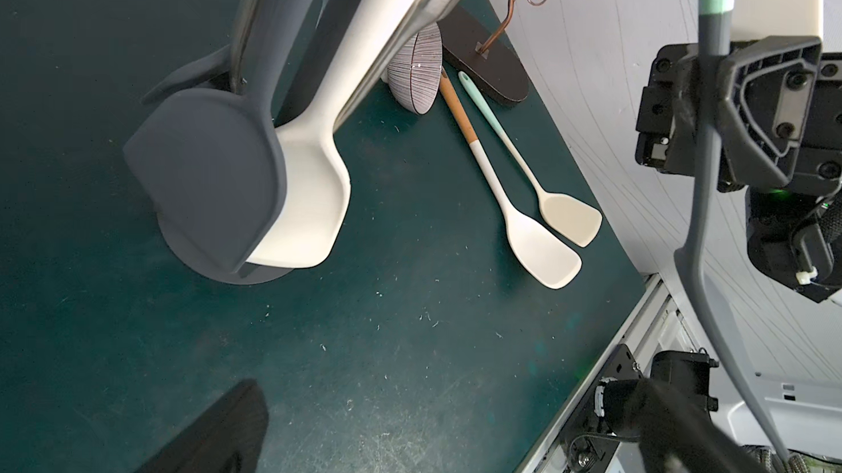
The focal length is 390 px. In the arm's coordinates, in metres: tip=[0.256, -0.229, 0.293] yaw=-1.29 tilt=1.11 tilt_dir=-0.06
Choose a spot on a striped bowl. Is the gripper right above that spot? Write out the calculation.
Striped bowl: pixel (419, 75)
Going straight down, the gripper lands at: (244, 420)
Error right in the picture: about 0.102 m
Error up in the picture: about 0.351 m
Picture right, in the arm's axes = (cos(yaw), sin(yaw)) = (cos(-1.29), sin(-1.29)) = (0.277, -0.961)
Picture up, in the arm's axes = (-sin(yaw), cos(yaw)) = (0.961, 0.277)
Move = error right * picture right + error up * picture up = 0.102 * (0.277, -0.961) + 0.351 * (0.961, 0.277) = (0.366, -0.001) m
Goal = tip + move = (0.256, -0.229) + (0.366, -0.001) = (0.622, -0.230) m
Length of the move = sqrt(0.366^2 + (-0.001)^2) = 0.366 m
Lined up (within 0.02 m)? 0.366 >= 0.02, so no
